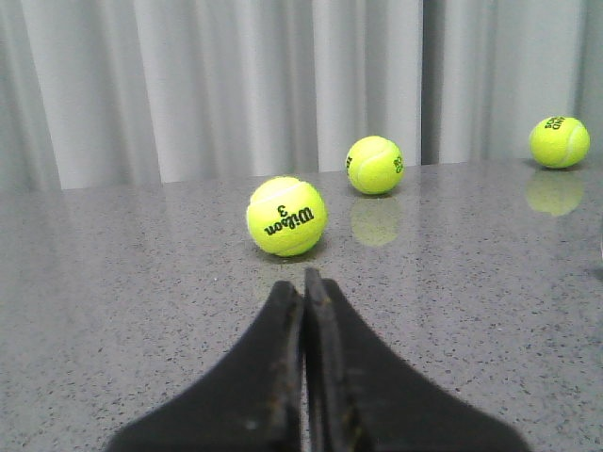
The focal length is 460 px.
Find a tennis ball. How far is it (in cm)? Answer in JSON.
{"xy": [287, 216], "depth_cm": 36.5}
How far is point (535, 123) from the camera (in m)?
0.662
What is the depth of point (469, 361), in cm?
25.3
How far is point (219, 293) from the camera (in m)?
0.343
